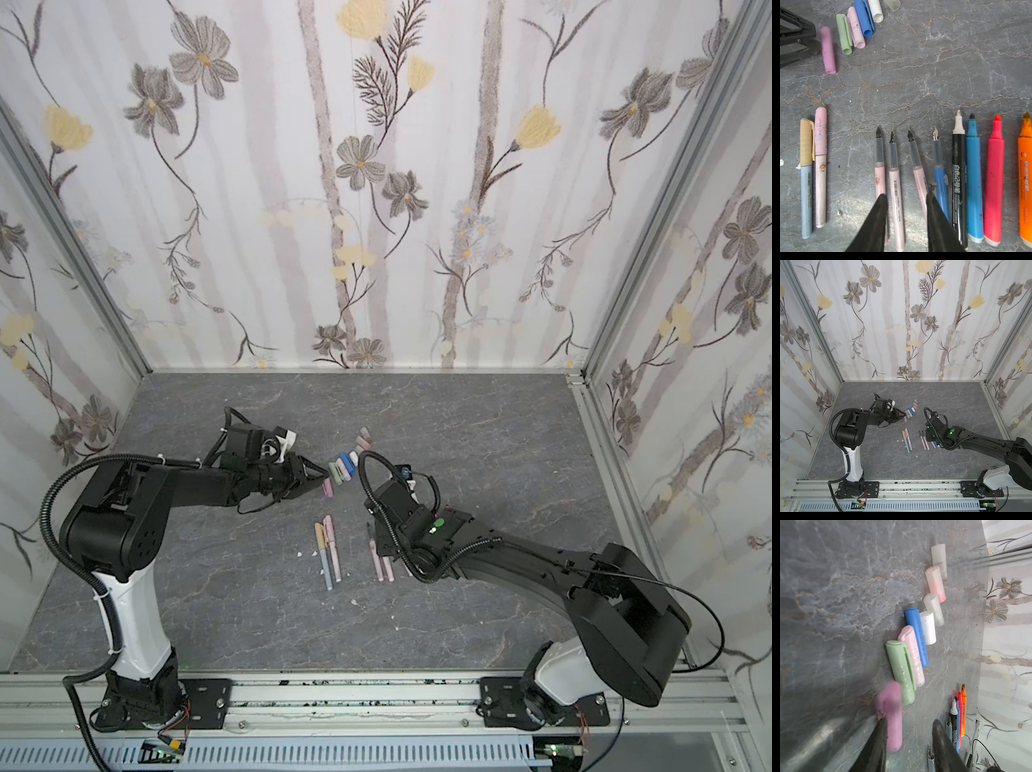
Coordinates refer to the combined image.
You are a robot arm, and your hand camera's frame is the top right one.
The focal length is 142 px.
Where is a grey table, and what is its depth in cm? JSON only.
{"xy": [982, 65], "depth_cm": 17.6}
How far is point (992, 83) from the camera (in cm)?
17.1
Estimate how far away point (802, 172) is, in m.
0.177
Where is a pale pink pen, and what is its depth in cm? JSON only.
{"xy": [896, 191], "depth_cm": 16.0}
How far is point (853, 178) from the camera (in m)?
0.178
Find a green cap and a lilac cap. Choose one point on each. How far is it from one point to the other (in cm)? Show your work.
Green cap: pixel (844, 34), depth: about 19.7 cm
Lilac cap: pixel (828, 49), depth: about 20.0 cm
Gap across the image: about 3.0 cm
Depth gap = 20.0 - 19.7 = 0.3 cm
Distance = sqrt(gap across the image^2 + depth gap^2) = sqrt(3.0^2 + 0.3^2) = 3.0 cm
